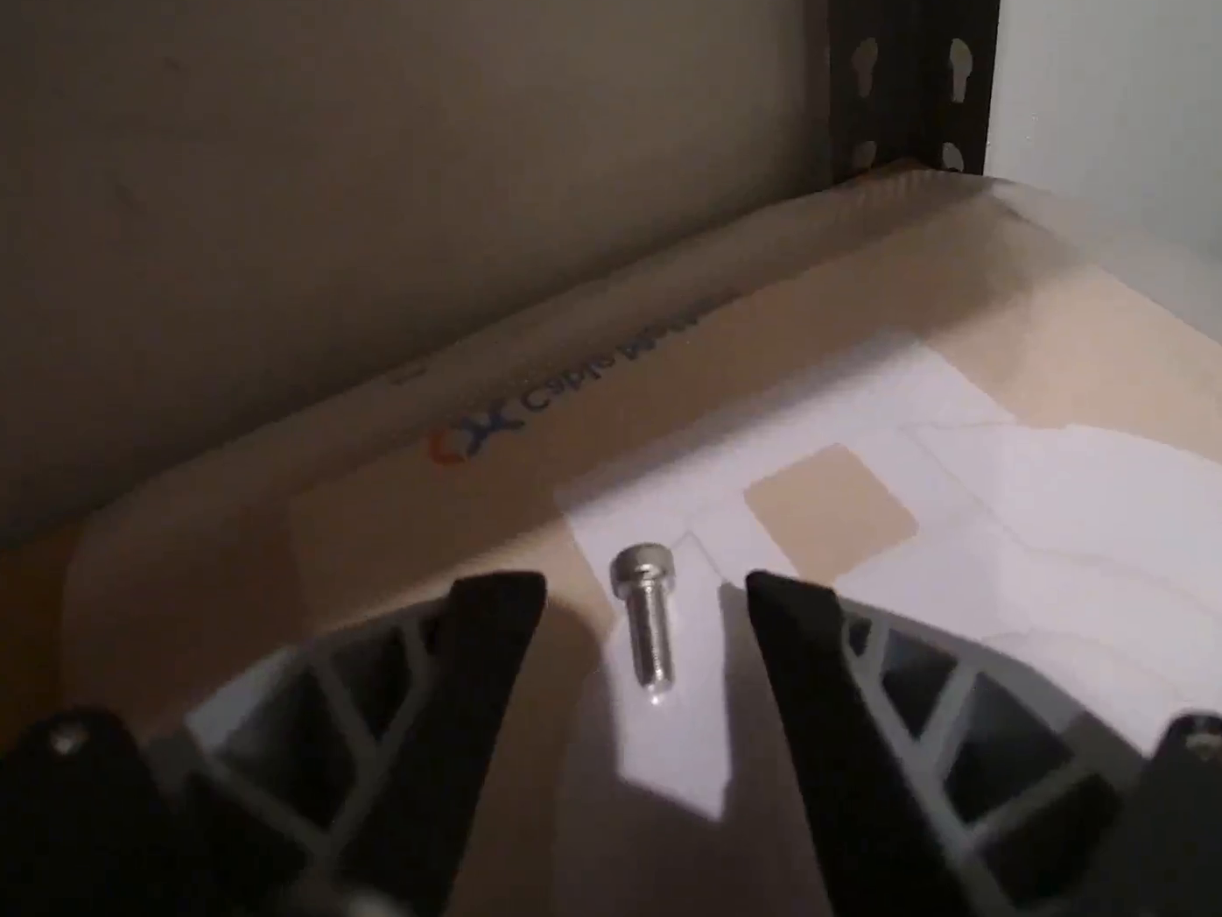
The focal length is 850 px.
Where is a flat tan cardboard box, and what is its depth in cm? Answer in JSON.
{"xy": [212, 576], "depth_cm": 16.0}
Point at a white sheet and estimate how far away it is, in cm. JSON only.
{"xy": [960, 588], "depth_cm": 13.1}
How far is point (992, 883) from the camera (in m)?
0.066
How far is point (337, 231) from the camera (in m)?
0.240
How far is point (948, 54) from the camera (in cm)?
26.8
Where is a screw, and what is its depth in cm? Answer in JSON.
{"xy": [646, 612], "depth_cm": 13.7}
